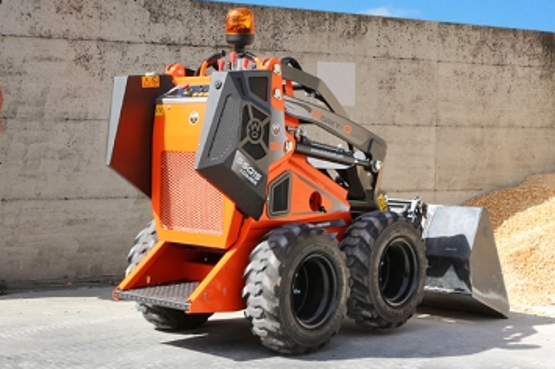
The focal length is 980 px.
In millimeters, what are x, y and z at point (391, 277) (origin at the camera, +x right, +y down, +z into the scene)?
(768, 630, 6752)

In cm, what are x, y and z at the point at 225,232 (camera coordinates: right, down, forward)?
(-30, 28, 572)

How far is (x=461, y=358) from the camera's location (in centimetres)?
580

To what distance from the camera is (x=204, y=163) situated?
5.38 metres

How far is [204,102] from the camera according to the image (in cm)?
572

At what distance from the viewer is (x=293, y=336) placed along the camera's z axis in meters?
5.55

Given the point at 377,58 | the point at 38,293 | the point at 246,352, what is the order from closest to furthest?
the point at 246,352 → the point at 38,293 → the point at 377,58

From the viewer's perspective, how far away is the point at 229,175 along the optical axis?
5423 millimetres

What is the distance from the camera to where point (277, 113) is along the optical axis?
18.9 feet

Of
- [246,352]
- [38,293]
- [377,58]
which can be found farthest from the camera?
[377,58]

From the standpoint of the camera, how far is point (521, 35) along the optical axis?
11592 mm

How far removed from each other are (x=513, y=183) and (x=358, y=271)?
19.2ft

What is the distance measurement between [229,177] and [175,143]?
641mm

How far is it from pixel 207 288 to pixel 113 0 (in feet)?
12.0

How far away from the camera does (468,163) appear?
11.1 m

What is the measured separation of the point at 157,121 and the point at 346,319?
1.97m

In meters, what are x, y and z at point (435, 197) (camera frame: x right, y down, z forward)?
(1.70, 0.14, 10.82)

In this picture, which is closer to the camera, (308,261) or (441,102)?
(308,261)

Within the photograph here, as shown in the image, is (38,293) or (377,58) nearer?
(38,293)

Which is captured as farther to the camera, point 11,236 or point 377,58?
point 377,58

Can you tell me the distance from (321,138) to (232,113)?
3.34 metres

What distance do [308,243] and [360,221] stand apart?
0.74 metres

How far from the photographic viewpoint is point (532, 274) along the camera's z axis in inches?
353
